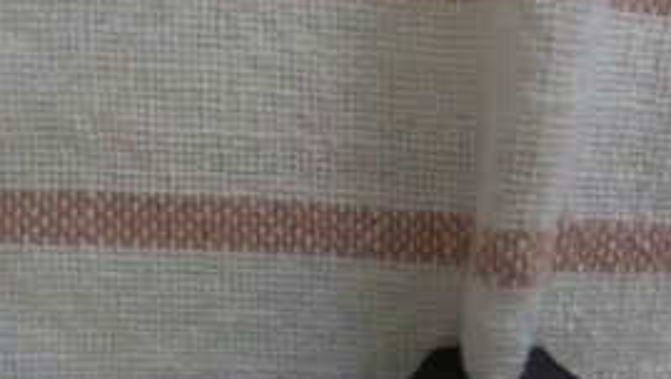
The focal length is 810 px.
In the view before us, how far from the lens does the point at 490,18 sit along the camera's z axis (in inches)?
3.77

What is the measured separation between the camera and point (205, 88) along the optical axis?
9.7cm

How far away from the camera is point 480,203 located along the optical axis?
0.098 metres

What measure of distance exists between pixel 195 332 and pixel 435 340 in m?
0.030

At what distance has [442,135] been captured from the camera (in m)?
0.098

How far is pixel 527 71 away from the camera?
93 millimetres

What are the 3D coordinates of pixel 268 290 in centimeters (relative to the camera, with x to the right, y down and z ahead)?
(-0.8, 1.3, 10.1)

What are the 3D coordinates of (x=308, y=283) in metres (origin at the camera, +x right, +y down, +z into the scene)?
(-0.003, 0.012, 0.101)

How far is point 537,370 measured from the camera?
0.302ft

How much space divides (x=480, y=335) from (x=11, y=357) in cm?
5.9

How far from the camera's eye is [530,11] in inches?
3.63

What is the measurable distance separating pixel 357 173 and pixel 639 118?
3.5 centimetres

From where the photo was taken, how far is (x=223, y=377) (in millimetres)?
103

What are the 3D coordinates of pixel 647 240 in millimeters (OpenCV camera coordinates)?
(40, 7, 100)

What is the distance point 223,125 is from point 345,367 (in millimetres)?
34

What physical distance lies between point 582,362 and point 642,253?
16 mm

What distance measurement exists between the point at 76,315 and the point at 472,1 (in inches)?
2.43

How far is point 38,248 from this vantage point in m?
0.100
